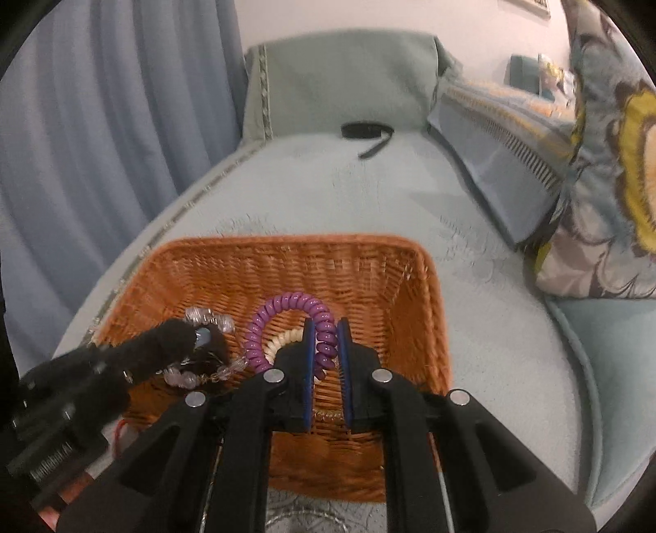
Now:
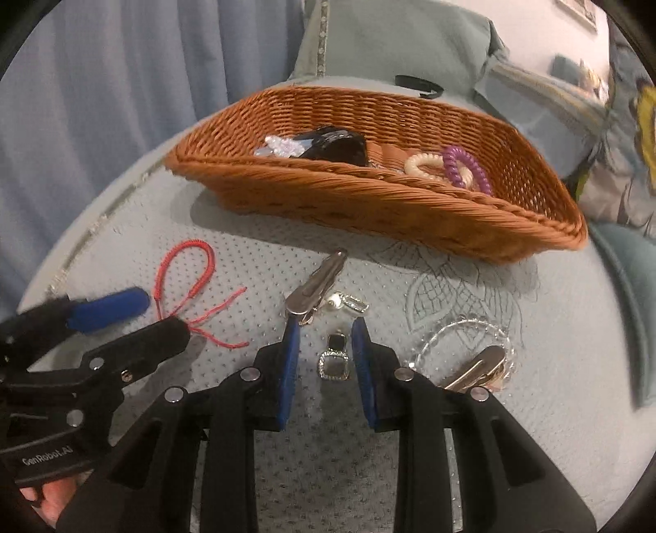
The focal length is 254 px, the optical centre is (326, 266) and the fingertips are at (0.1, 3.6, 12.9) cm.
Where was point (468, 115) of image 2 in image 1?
[359, 246]
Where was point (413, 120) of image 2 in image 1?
[296, 267]
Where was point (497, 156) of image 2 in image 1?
[398, 290]
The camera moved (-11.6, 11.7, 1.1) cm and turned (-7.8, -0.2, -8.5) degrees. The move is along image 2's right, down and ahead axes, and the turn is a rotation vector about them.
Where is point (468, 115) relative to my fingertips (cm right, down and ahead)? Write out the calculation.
In image 1: (359, 246)
Lens distortion: too large to triangulate
Depth: about 20.1 cm
Right of the camera: about 14.9 cm
Down from the camera: about -16.0 cm
Offset = (right, down, depth) - fingertips = (14.9, -16.0, 20.1) - (0.1, 3.6, 12.9) = (14.8, -19.6, 7.2) cm
If I closed now, would that point be between the fingertips? no
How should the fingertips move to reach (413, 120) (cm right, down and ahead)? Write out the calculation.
In image 1: (296, 267)
Lens distortion: too large to triangulate
Depth: about 22.1 cm
Right of the camera: about 9.1 cm
Down from the camera: about -15.2 cm
Offset = (right, down, depth) - fingertips = (9.1, -15.2, 22.1) - (0.1, 3.6, 12.9) = (9.0, -18.8, 9.2) cm
If I closed now, would that point be between the fingertips? no
